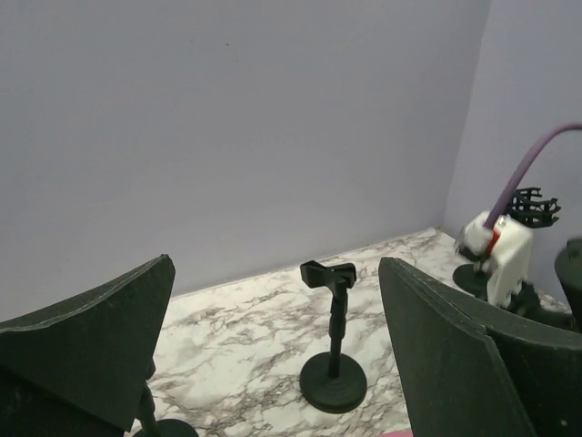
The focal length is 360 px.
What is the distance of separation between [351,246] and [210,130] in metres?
0.484

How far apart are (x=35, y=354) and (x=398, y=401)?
59.0cm

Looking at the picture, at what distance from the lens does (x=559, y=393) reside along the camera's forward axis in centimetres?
5.5

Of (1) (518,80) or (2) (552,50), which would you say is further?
(1) (518,80)

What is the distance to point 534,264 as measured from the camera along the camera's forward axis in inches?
33.37

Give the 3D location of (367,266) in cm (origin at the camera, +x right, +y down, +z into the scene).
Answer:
(18.5, 10.8, 88.4)

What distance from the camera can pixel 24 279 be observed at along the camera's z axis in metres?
0.631

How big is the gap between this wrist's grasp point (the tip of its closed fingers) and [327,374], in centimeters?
48.8

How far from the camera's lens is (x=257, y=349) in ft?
2.124

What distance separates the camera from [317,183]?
2.680ft

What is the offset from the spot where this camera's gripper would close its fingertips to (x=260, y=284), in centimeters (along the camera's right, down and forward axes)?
(-6.9, 12.2, 66.6)

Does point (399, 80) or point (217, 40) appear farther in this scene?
point (399, 80)

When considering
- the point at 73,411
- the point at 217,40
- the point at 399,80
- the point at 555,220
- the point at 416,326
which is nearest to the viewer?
the point at 73,411

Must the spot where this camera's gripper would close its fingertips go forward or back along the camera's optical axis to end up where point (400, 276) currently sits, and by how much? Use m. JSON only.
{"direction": "back", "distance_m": 0.026}

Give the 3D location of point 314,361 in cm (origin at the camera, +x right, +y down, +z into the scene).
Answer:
(3.5, 23.5, 60.2)

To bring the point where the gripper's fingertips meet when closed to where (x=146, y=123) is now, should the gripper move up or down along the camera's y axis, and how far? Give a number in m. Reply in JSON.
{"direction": "up", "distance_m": 0.190}

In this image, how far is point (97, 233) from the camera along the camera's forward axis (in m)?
0.653

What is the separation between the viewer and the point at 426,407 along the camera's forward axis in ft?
0.330

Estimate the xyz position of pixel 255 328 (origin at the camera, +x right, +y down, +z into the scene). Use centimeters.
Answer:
(-7.3, 20.5, 69.4)

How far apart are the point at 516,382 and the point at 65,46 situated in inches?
25.82

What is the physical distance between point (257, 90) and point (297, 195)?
0.807ft

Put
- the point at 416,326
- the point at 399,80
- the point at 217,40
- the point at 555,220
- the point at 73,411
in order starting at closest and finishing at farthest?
1. the point at 73,411
2. the point at 416,326
3. the point at 217,40
4. the point at 555,220
5. the point at 399,80

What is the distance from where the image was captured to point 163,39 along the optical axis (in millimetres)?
567

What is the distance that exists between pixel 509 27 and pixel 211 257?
84.1 cm

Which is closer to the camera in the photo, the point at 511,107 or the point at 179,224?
the point at 179,224

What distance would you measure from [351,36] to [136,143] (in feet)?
1.507

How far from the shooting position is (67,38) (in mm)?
515
